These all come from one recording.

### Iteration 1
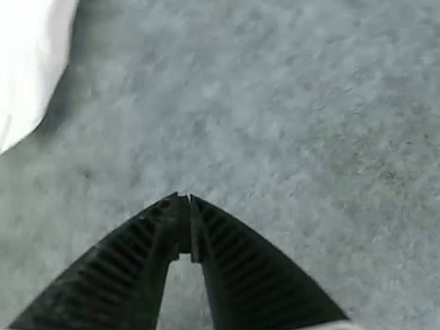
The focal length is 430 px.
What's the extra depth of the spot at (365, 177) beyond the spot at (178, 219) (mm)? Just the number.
155

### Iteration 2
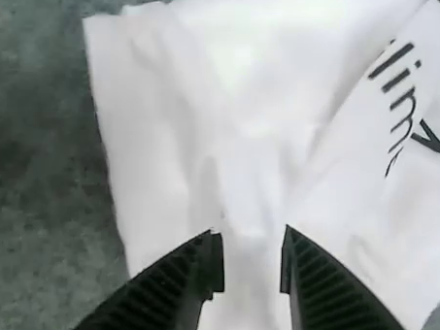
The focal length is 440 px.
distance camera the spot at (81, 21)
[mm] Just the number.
163
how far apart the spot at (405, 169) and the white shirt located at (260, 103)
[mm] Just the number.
74
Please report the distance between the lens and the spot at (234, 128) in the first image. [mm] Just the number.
254
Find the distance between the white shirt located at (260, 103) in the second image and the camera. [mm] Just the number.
157
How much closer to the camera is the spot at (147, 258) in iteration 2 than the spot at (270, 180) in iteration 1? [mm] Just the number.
103
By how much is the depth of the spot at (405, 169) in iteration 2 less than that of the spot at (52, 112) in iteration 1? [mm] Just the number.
46
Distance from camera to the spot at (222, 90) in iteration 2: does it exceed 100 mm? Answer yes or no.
Yes
